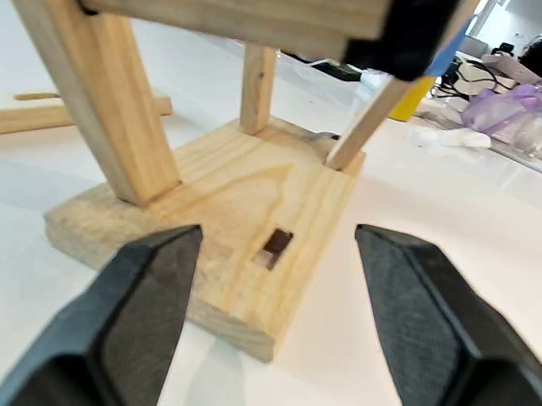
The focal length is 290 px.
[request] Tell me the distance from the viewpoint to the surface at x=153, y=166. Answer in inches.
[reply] about 6.3 inches
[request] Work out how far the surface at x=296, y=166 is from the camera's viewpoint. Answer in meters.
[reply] about 0.245 meters
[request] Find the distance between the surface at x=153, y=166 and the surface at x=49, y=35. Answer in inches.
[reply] about 2.8 inches
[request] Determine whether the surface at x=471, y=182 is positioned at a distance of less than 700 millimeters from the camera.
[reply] yep
